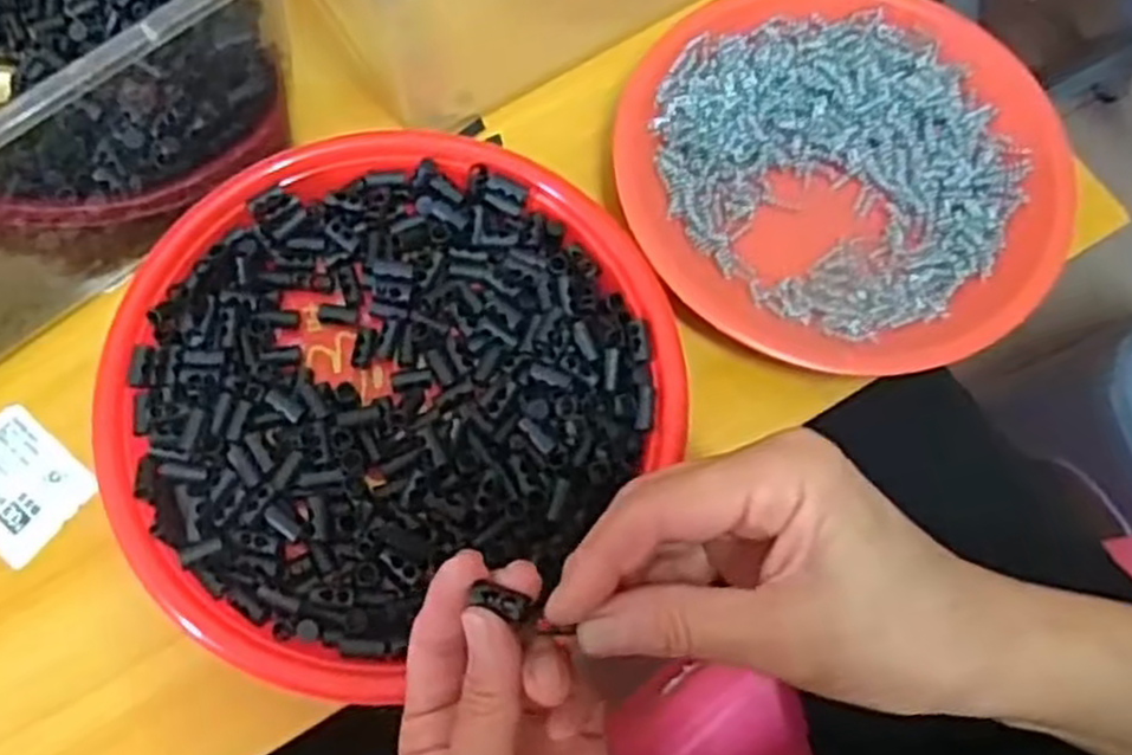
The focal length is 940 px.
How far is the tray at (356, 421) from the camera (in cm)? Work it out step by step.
Edge pixels: (154, 600), (584, 196)
Actual span ≈ 25.6 cm
Apparent span = √((584 − 154)² + (600 − 196)²) = 590 px
Distance from the camera = focal length × actual span ÷ apparent span = 940 × 25.6 ÷ 590 = 40.8 cm
